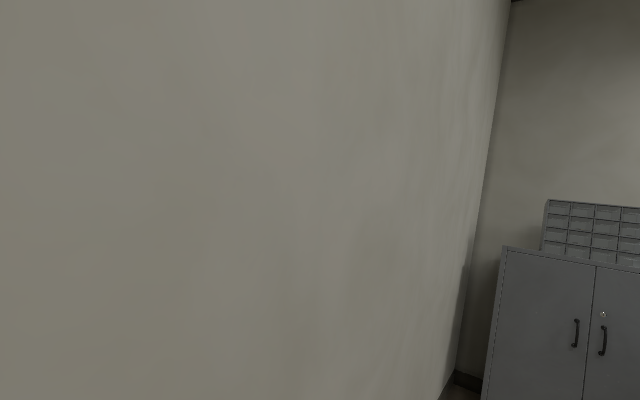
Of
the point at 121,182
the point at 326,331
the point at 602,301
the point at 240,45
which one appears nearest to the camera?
the point at 121,182

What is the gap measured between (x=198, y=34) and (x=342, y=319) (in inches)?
16.44

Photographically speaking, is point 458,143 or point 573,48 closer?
point 458,143

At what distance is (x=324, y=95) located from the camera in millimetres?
362

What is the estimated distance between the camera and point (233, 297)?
278mm

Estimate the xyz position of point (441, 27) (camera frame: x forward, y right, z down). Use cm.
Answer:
(75.8, 30.1, -42.7)

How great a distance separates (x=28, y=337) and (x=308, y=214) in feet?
0.83

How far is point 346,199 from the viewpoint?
17.34 inches

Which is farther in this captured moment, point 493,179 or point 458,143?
point 493,179

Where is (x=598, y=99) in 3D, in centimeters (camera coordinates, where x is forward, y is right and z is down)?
(190.7, 173.5, -62.6)

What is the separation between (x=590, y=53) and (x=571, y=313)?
1.68 meters

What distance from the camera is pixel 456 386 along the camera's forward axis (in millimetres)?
1939

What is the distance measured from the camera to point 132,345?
205 millimetres

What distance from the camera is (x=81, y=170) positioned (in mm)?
170

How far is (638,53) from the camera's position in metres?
1.85

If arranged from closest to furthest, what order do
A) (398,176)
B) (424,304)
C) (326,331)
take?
(326,331)
(398,176)
(424,304)

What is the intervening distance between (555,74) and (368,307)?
7.711ft

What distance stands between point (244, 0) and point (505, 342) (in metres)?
1.82

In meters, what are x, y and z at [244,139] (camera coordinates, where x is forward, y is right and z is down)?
(0.266, -0.066, -0.053)

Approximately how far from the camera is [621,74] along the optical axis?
1.88 metres

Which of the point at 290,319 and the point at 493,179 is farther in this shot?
the point at 493,179

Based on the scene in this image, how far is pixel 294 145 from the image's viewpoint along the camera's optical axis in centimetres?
32.6

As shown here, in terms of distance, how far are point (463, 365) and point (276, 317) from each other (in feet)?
6.96
